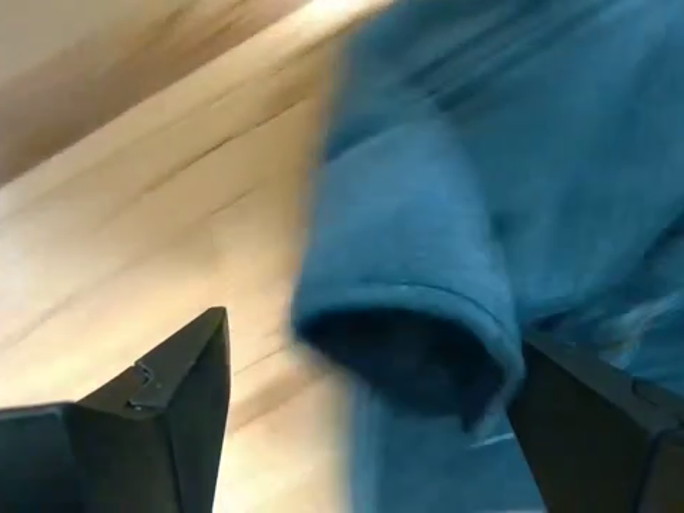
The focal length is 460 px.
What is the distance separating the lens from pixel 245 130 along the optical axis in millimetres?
122

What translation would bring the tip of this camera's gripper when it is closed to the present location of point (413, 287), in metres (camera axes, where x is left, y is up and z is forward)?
(-0.002, 0.014, -0.021)

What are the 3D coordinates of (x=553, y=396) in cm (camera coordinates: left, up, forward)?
(-4.0, -2.7, 8.6)

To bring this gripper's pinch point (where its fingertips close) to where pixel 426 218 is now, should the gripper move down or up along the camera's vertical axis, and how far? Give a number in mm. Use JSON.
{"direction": "up", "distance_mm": 28}

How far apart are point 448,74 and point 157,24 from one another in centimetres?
7.2

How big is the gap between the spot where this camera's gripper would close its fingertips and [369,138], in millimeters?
51

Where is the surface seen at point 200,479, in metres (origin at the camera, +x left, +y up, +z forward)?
(0.026, -0.041, 0.085)

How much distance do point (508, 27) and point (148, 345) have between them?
0.13 m

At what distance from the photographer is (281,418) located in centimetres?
16.4

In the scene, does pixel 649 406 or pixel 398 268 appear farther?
pixel 398 268

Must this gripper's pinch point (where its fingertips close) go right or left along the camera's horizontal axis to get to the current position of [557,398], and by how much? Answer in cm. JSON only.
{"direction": "right", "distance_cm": 2.8}

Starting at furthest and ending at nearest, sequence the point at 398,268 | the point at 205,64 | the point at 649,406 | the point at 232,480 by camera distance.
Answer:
the point at 232,480, the point at 205,64, the point at 398,268, the point at 649,406

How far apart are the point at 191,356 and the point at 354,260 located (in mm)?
37

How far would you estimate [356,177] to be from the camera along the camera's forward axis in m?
0.11

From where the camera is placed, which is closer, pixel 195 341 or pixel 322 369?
pixel 195 341

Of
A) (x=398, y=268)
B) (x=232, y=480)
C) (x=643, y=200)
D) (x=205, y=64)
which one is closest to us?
(x=398, y=268)

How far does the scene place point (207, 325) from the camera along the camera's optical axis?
9.1 centimetres

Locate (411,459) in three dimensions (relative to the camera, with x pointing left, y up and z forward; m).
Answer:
(-0.026, -0.077, 0.172)

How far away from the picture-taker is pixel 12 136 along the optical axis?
0.11 metres

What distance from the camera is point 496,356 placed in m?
0.10

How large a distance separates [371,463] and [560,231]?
10.9cm

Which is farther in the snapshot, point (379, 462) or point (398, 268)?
point (379, 462)

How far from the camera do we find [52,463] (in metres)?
0.04

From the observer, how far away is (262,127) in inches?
4.83

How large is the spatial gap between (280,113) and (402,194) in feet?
0.14

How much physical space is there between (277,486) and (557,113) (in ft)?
0.53

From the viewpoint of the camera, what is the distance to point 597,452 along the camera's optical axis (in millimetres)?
75
